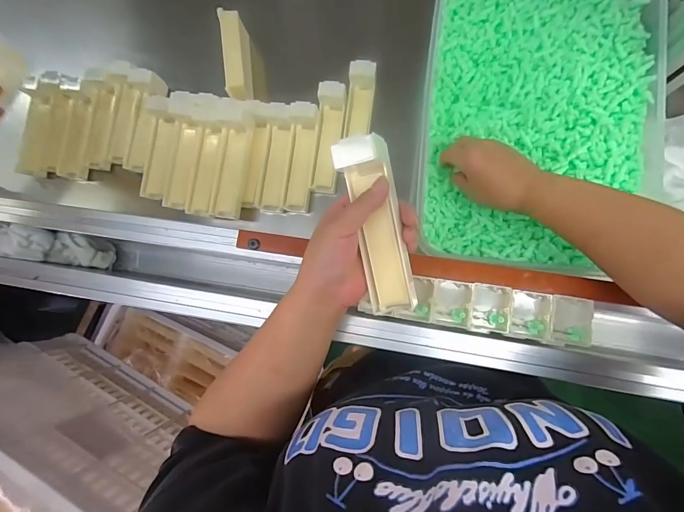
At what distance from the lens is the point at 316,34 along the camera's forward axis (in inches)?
80.43

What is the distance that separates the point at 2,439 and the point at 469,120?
25.49 inches

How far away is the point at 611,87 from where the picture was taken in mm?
411

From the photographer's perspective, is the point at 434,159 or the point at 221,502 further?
the point at 434,159

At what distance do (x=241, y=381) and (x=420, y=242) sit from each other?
0.752 feet

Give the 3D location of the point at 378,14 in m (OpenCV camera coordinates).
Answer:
(0.199, -1.315, 2.016)

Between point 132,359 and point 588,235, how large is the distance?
988 millimetres

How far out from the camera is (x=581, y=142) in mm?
416

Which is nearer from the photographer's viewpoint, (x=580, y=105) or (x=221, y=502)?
(x=221, y=502)

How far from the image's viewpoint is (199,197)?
0.507m

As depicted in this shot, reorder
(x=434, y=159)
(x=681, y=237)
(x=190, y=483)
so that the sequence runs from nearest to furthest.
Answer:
(x=190, y=483) < (x=681, y=237) < (x=434, y=159)

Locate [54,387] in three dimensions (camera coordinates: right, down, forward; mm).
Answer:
(-370, 169, 477)

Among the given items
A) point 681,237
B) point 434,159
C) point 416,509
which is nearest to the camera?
point 416,509

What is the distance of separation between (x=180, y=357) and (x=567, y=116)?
0.931 m

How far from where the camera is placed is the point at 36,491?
1.227 feet

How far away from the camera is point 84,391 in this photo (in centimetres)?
58.3

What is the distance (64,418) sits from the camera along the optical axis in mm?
470

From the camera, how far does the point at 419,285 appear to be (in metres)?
0.354

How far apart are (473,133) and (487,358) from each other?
0.871 feet

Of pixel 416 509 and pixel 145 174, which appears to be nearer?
pixel 416 509

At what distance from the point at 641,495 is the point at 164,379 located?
0.962 m

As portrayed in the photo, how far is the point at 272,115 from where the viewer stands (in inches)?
19.74

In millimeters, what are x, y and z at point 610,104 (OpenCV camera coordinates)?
(297, -168, 410)
